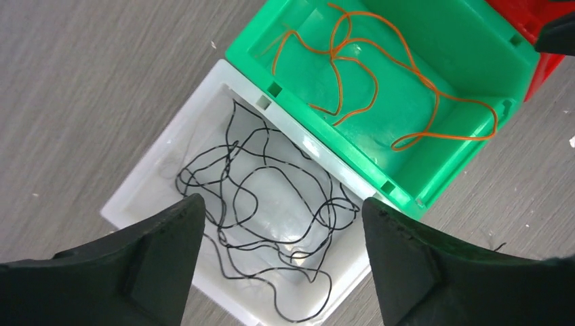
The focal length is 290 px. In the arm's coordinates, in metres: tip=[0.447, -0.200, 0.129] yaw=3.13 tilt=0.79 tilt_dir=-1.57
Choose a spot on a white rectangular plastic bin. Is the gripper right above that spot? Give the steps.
White rectangular plastic bin: pixel (146, 193)
Where the gripper would land: (285, 175)
Error right in the picture: about -0.086 m
Error up in the picture: about -0.004 m
Picture right, in the arm's axes = (cos(yaw), sin(yaw)) = (cos(3.13), sin(3.13)) = (-1.000, 0.012)
Picture up, in the arm's axes = (-sin(yaw), cos(yaw)) = (-0.012, -1.000)
Move = error right * picture right + error up * picture up = -0.086 * (-1.000, 0.012) + (-0.004) * (-0.012, -1.000) = (0.086, 0.003) m
Goal = tip + move = (0.447, -0.200) + (0.086, 0.003) = (0.533, -0.197) m
Distance to move = sqrt(0.086^2 + 0.003^2) = 0.086 m
Lined up (within 0.02 m)? 0.086 >= 0.02, so no
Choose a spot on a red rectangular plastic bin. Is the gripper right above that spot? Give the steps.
Red rectangular plastic bin: pixel (527, 13)
Where the gripper would land: (285, 175)
Error right in the picture: about 0.135 m
Error up in the picture: about 0.101 m
Picture right, in the arm's axes = (cos(yaw), sin(yaw)) = (cos(3.13), sin(3.13)) = (-1.000, 0.012)
Picture up, in the arm's axes = (-sin(yaw), cos(yaw)) = (-0.012, -1.000)
Move = error right * picture right + error up * picture up = 0.135 * (-1.000, 0.012) + 0.101 * (-0.012, -1.000) = (-0.136, -0.099) m
Goal = tip + move = (0.447, -0.200) + (-0.136, -0.099) = (0.311, -0.299) m
Distance to move = sqrt((-0.136)^2 + (-0.099)^2) = 0.168 m
Lined up (within 0.02 m)? 0.168 >= 0.02, so no
